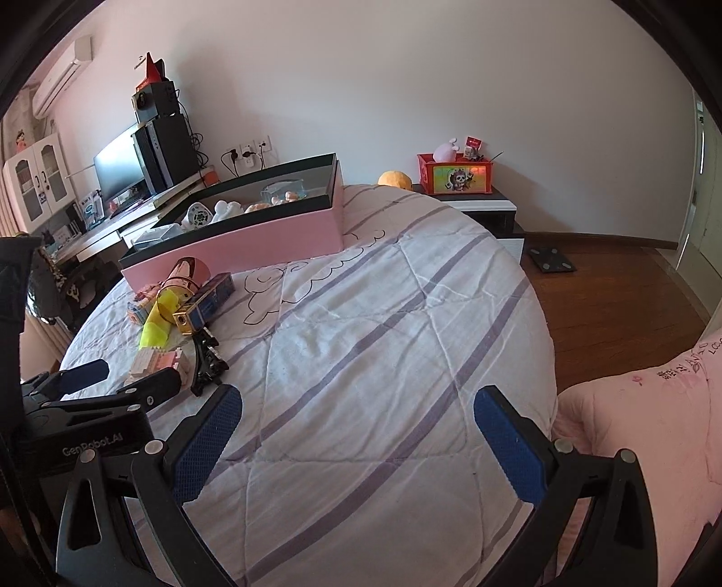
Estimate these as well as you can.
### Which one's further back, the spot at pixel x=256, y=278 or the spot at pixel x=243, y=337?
the spot at pixel x=256, y=278

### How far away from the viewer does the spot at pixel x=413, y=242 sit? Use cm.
25.1 cm

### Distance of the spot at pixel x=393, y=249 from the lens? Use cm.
24.7 cm

